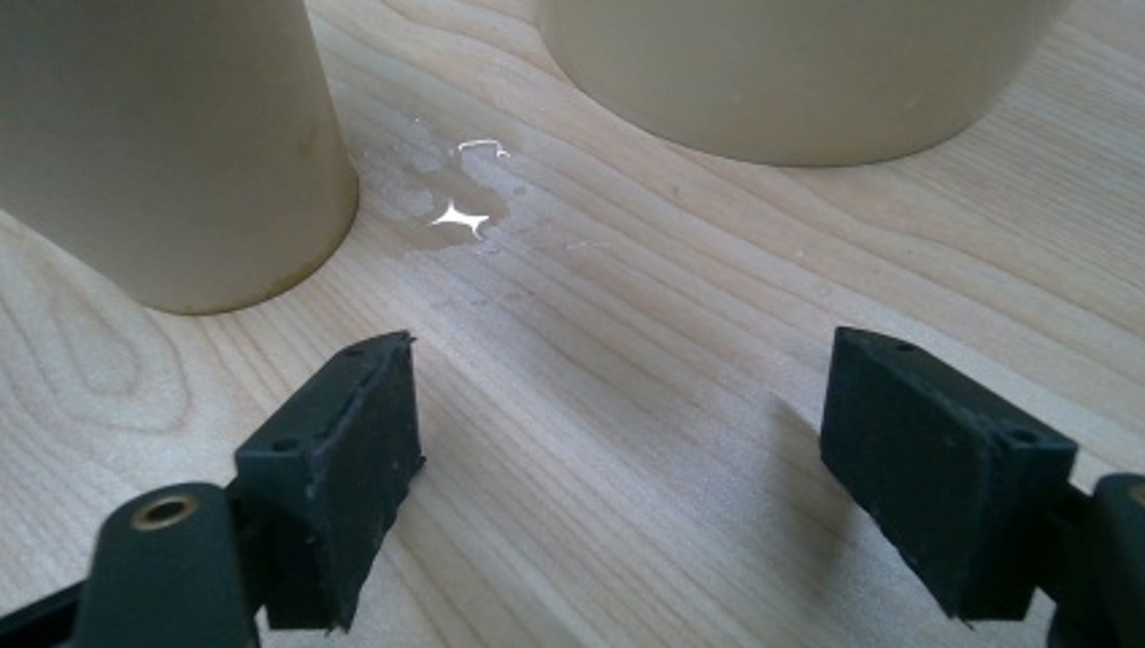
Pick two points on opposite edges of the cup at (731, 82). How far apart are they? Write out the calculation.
Actual size ≈ 10.0 cm
Edges: (576, 82), (1005, 82)
Size in pixels = 1005 - 576 = 429 px
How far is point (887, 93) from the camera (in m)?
0.12
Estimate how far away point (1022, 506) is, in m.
0.06
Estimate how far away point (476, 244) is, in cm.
12.6
